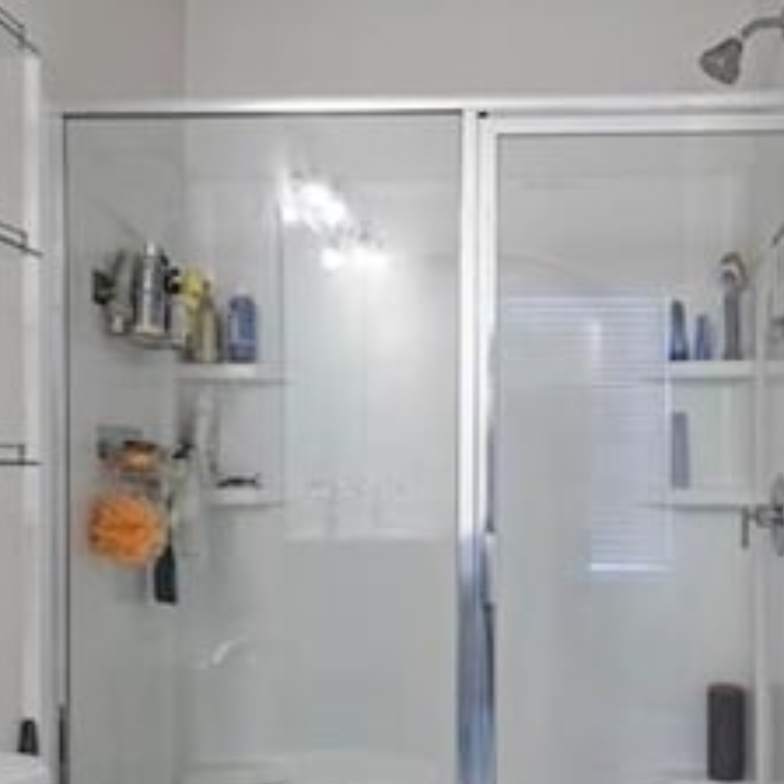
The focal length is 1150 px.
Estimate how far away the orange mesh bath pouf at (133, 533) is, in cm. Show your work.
Endpoints: (87, 528), (169, 528)
Real size ≈ 16.6 cm
Apparent size = 169 - 87 = 82 px
Depth = focal length × real size / apparent size = 1150 × 16.6 / 82 = 232.8 cm
